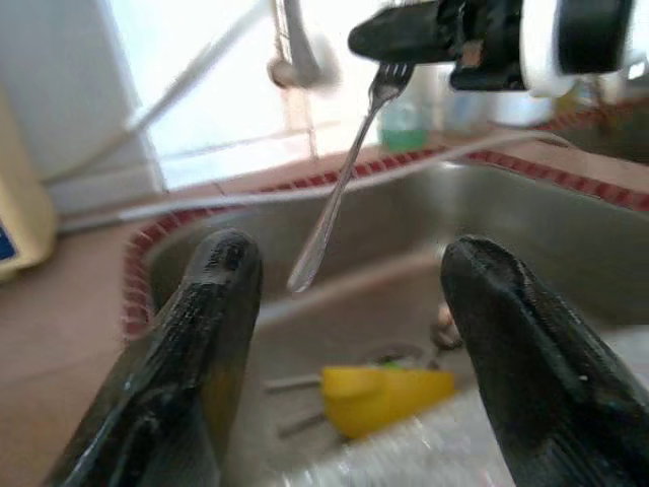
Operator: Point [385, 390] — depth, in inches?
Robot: 11.8 inches
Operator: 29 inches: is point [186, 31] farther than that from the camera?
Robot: no
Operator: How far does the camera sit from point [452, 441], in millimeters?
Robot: 137 millimeters
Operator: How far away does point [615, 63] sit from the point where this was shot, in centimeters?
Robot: 17.3 centimeters
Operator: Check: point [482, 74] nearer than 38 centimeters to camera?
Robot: yes
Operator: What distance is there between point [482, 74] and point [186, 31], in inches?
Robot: 13.1 inches
